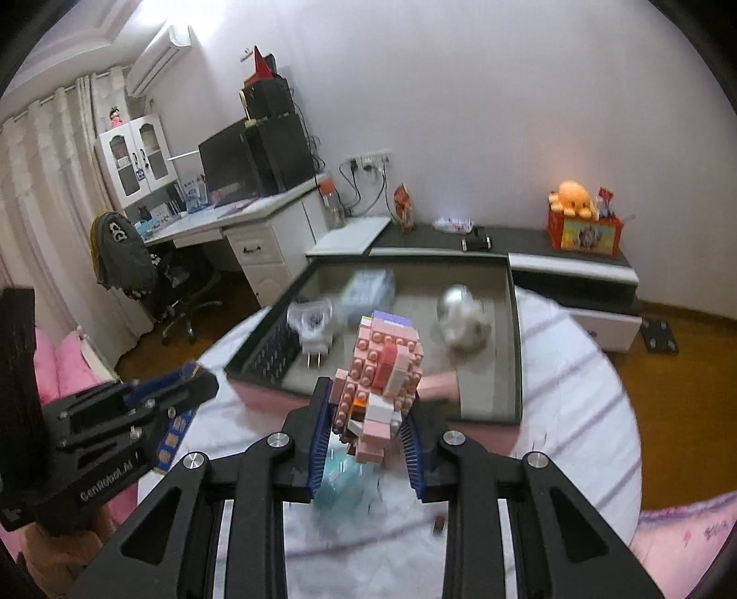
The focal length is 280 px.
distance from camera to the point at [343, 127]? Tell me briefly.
Roughly 1.18 metres from the viewpoint.
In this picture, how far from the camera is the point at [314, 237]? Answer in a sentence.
The depth is 1.35 metres.
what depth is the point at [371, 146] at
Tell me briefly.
Estimated at 1.20 metres.
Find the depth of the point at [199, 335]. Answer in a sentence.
It's roughly 1.76 metres from the lens.
